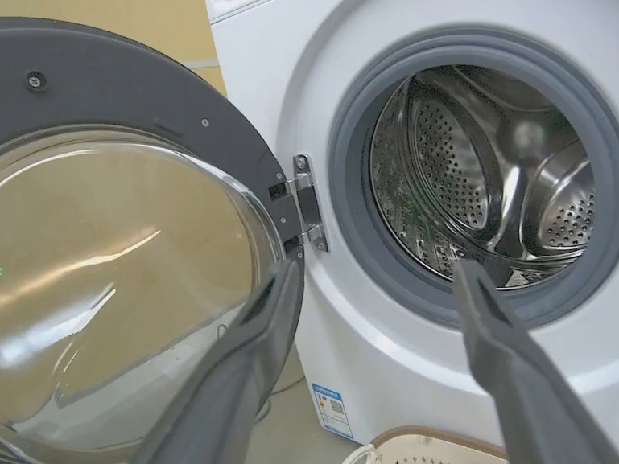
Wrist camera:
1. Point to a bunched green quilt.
no bunched green quilt visible
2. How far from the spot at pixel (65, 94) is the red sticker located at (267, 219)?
no red sticker visible
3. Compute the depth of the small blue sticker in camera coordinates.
approx. 0.702 m
